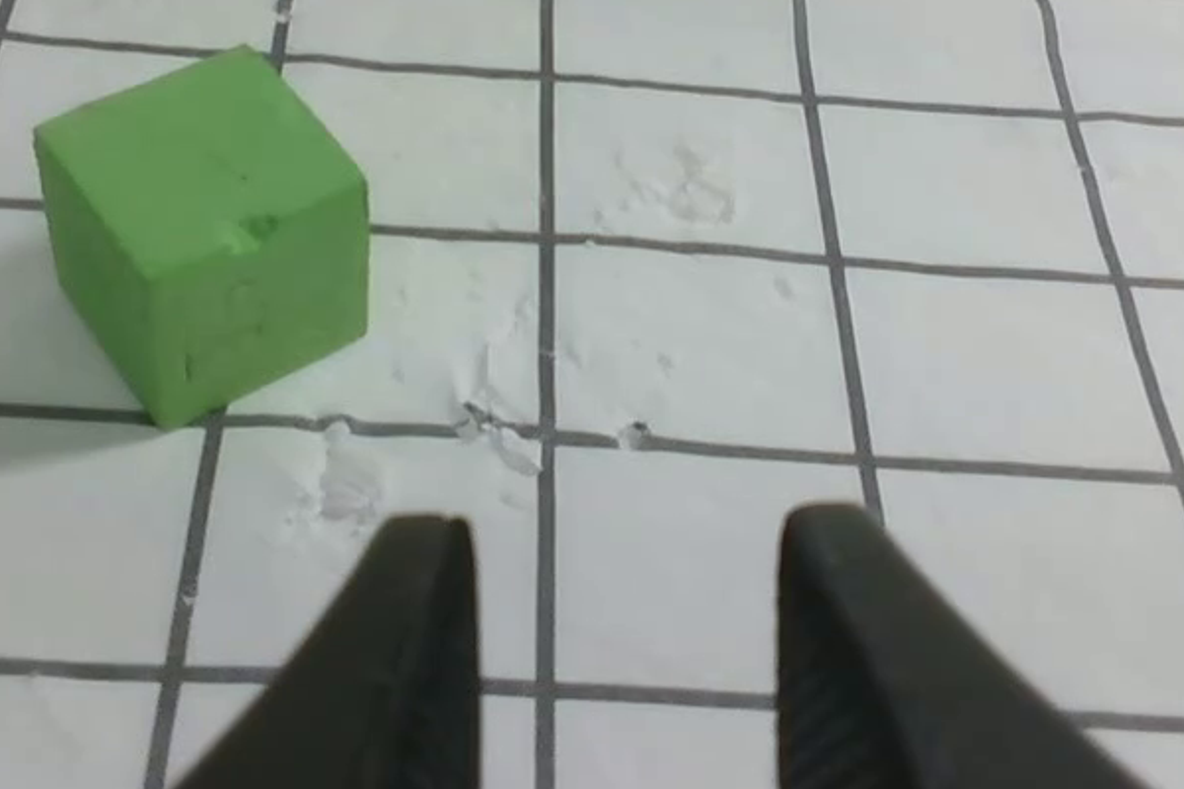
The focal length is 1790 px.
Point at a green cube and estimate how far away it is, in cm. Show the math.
Pixel: (204, 227)
Edges: (145, 82), (278, 379)
Size in pixels = √((278 - 145)² + (379 - 82)²) = 325 px
Actual size ≈ 4.7 cm
Distance = focal length × actual size / size in pixels = 1790 × 4.7 / 325 = 25.9 cm
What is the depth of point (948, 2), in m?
0.342
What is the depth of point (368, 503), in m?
0.249
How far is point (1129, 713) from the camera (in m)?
0.237
